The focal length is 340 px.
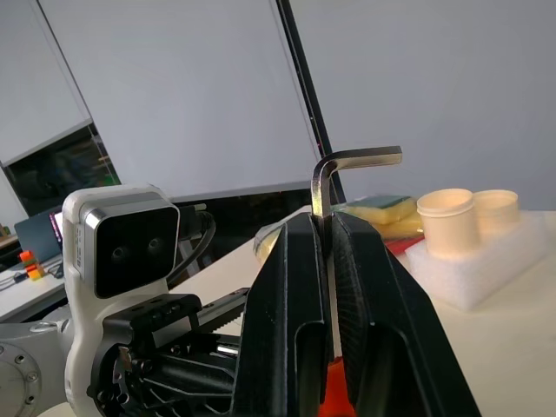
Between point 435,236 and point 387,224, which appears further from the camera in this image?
point 387,224

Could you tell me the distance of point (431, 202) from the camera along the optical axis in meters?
0.40

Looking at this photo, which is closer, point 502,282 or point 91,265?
point 91,265

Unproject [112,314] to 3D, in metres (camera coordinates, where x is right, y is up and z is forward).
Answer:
(-0.073, -0.048, 0.153)

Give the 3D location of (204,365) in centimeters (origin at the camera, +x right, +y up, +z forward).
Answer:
(-2.5, -5.6, 12.1)

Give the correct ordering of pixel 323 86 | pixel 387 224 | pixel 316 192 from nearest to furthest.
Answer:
1. pixel 316 192
2. pixel 387 224
3. pixel 323 86

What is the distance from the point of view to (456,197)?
385 mm

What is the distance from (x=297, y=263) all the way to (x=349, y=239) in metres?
0.01

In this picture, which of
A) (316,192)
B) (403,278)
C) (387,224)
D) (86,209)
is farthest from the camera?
(387,224)

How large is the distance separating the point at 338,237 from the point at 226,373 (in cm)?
6.4

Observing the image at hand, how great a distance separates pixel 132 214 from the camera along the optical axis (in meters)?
0.14

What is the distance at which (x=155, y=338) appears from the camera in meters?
0.14

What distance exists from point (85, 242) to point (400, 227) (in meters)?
0.46

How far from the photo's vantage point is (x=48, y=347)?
0.18 m

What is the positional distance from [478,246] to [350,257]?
0.36 m

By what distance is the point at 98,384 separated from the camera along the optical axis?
13.8cm

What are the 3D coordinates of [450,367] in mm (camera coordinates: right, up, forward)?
(30, -27, 57)

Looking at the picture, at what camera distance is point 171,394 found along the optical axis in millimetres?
120

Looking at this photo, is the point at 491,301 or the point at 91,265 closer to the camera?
the point at 91,265

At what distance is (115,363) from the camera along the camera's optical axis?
138mm

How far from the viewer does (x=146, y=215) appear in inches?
5.85

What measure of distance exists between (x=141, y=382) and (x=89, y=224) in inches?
2.51

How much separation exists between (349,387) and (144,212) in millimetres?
111
